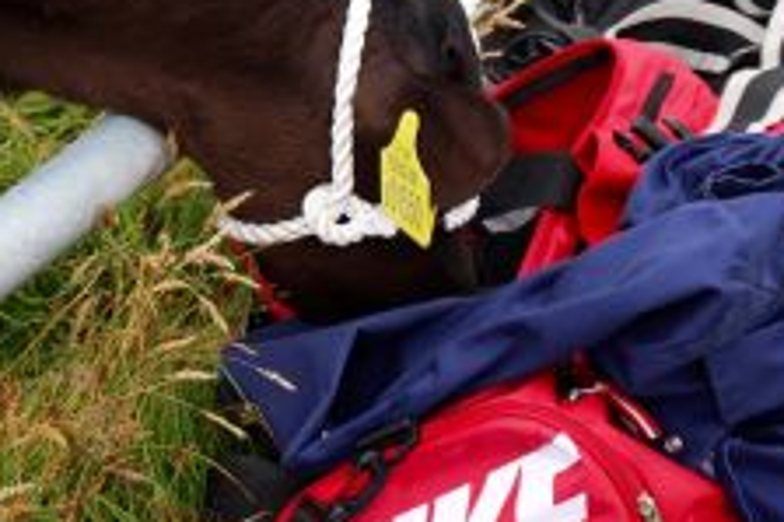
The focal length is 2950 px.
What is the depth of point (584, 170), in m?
3.506
